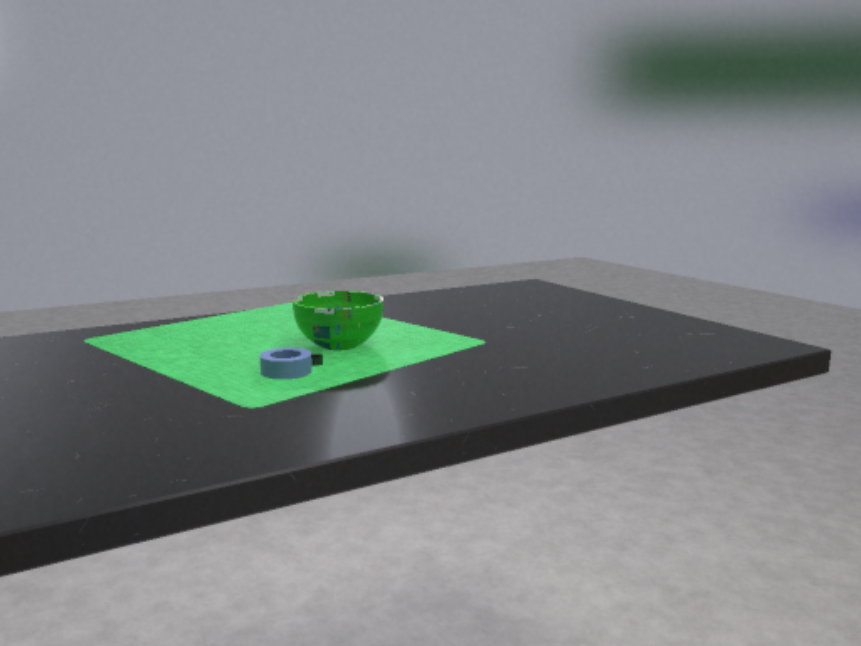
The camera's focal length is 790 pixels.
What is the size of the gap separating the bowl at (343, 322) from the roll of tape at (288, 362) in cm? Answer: Roughly 4.1 centimetres.
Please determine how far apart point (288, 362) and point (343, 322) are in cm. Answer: Roughly 9.7 centimetres.
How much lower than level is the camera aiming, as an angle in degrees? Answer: Roughly 13°.
